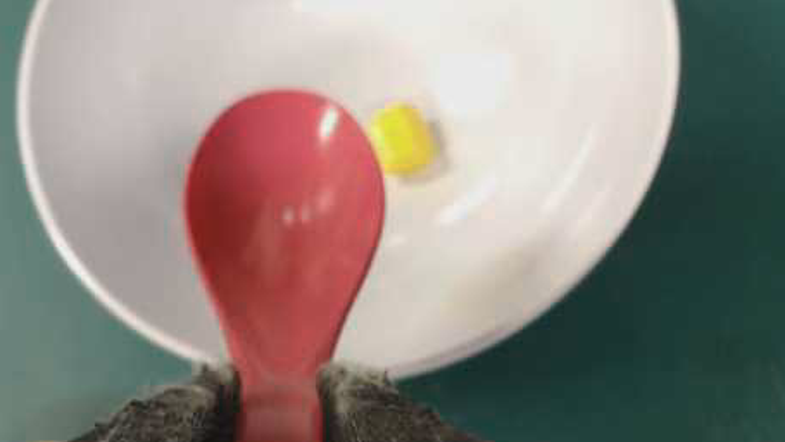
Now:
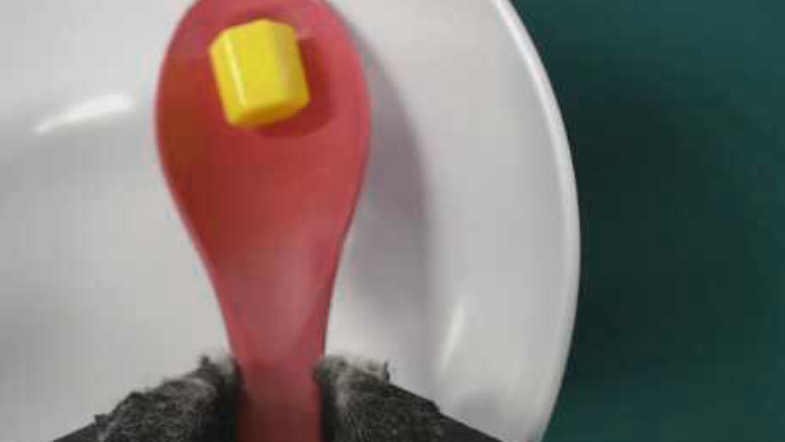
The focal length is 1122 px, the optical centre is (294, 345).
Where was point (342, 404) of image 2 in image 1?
on the gripper
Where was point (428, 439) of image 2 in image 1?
on the gripper
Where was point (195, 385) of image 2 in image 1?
on the gripper
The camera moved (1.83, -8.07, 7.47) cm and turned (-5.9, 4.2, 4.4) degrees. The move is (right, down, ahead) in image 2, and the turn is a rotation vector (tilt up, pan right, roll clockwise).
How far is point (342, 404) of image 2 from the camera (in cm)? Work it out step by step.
In image 1: it moves with the camera, so can't triangulate
Depth ≈ 13.0 cm
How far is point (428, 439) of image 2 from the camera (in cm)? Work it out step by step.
In image 1: it moves with the camera, so can't triangulate
Depth ≈ 11.4 cm
